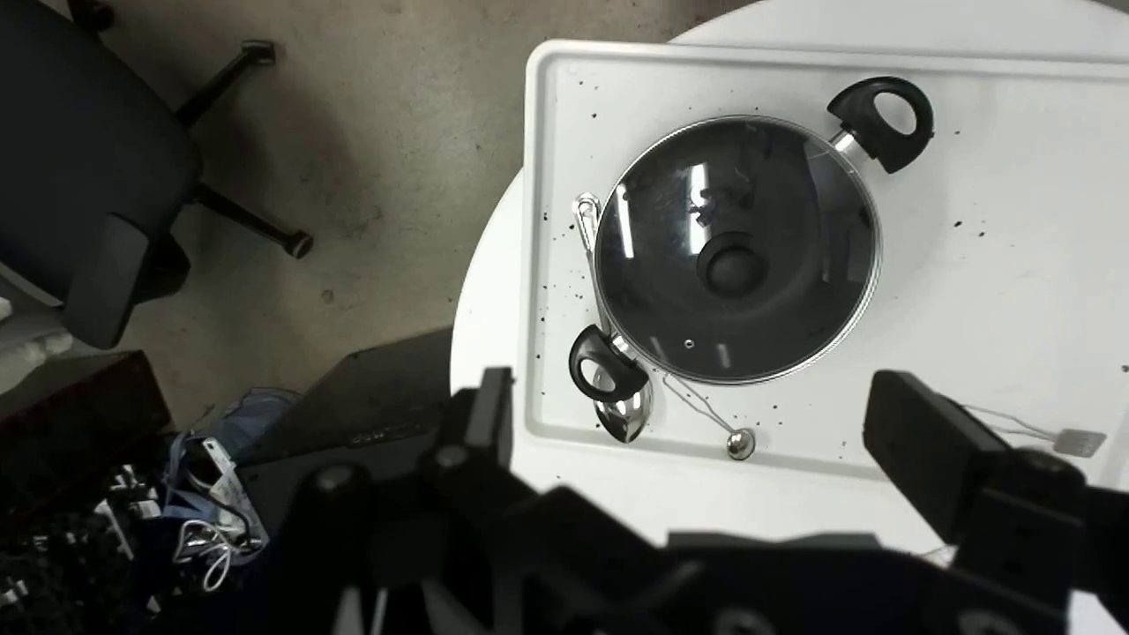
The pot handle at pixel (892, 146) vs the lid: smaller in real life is the pot handle.
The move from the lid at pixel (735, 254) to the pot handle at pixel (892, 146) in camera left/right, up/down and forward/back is 122 mm right, 85 mm up and 22 mm back.
